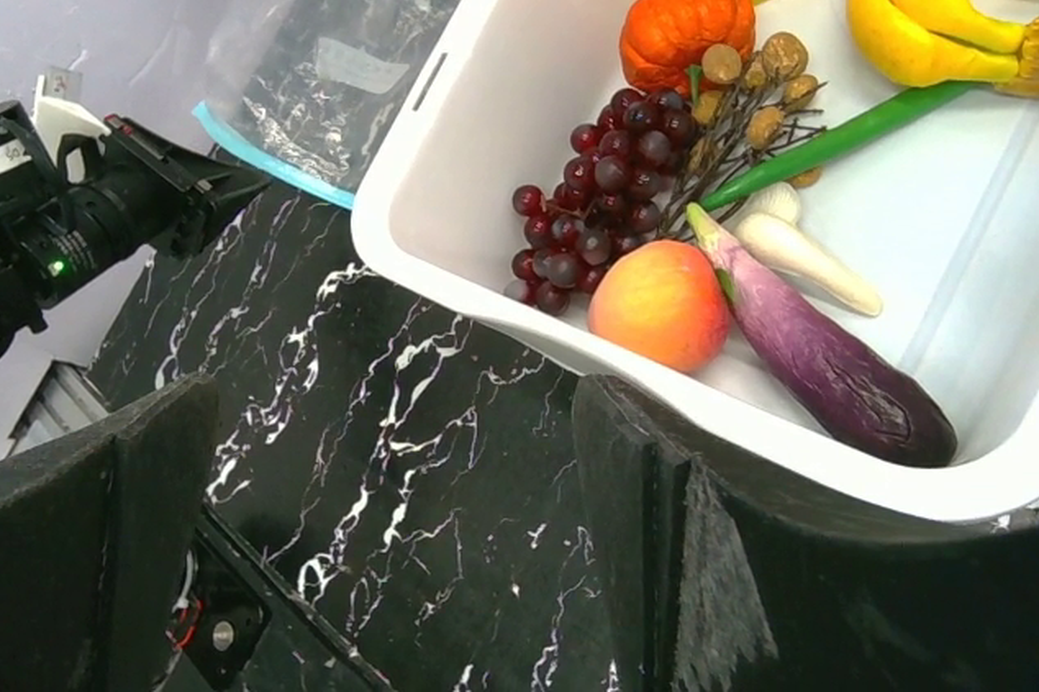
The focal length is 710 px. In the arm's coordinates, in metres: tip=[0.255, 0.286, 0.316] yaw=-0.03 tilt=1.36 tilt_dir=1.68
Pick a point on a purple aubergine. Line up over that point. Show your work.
Purple aubergine: at (869, 404)
Spot straight below the gripper: (707, 534)
Gap right in the image ≈ 0.089 m
Gap up in the image ≈ 0.046 m
Image right, in the arm's axes = (cos(yaw), sin(yaw)) = (cos(-0.03), sin(-0.03)) = (1.000, -0.030)
Image up, in the arm's axes = (-sin(yaw), cos(yaw)) = (0.030, 1.000)
Move = gap right · image right + gap up · image up = 0.089 · (1.000, -0.030) + 0.046 · (0.030, 1.000) = (0.090, 0.043) m
Goal = tip + move = (0.255, 0.286) + (0.090, 0.043) = (0.345, 0.329) m
Length of the move = √(0.090² + 0.043²) = 0.100 m
Lined up to begin with (within 0.02 m)? 0.100 ≥ 0.02, so no
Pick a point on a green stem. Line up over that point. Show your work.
Green stem: at (911, 102)
Spot straight below the gripper: (707, 534)
Gap right in the image ≈ 0.149 m
Gap up in the image ≈ 0.209 m
Image right, in the arm's axes = (cos(yaw), sin(yaw)) = (cos(-0.03), sin(-0.03)) = (1.000, -0.030)
Image up, in the arm's axes = (-sin(yaw), cos(yaw)) = (0.030, 1.000)
Move = gap right · image right + gap up · image up = 0.149 · (1.000, -0.030) + 0.209 · (0.030, 1.000) = (0.155, 0.205) m
Goal = tip + move = (0.255, 0.286) + (0.155, 0.205) = (0.410, 0.491) m
Length of the move = √(0.155² + 0.205²) = 0.257 m
Lined up to begin with (within 0.02 m)? 0.257 ≥ 0.02, so no
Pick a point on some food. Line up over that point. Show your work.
Food: at (656, 310)
Spot straight below the gripper: (707, 534)
Gap right in the image ≈ 0.008 m, after correcting for the viewing angle (in raw pixels, the point is left of the landing spot)
Gap up in the image ≈ 0.100 m
Image right, in the arm's axes = (cos(yaw), sin(yaw)) = (cos(-0.03), sin(-0.03)) = (1.000, -0.030)
Image up, in the arm's axes = (-sin(yaw), cos(yaw)) = (0.030, 1.000)
Move = gap right · image right + gap up · image up = 0.008 · (1.000, -0.030) + 0.100 · (0.030, 1.000) = (0.011, 0.100) m
Goal = tip + move = (0.255, 0.286) + (0.011, 0.100) = (0.266, 0.386) m
Length of the move = √(0.011² + 0.100²) = 0.101 m
Lined up to begin with (within 0.02 m)? 0.101 ≥ 0.02, so no
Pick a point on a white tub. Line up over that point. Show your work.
White tub: at (970, 212)
Spot straight below the gripper: (707, 534)
Gap right in the image ≈ 0.159 m
Gap up in the image ≈ 0.146 m
Image right, in the arm's axes = (cos(yaw), sin(yaw)) = (cos(-0.03), sin(-0.03)) = (1.000, -0.030)
Image up, in the arm's axes = (-sin(yaw), cos(yaw)) = (0.030, 1.000)
Move = gap right · image right + gap up · image up = 0.159 · (1.000, -0.030) + 0.146 · (0.030, 1.000) = (0.163, 0.141) m
Goal = tip + move = (0.255, 0.286) + (0.163, 0.141) = (0.418, 0.427) m
Length of the move = √(0.163² + 0.141²) = 0.216 m
Lined up to begin with (within 0.02 m)? 0.216 ≥ 0.02, so no
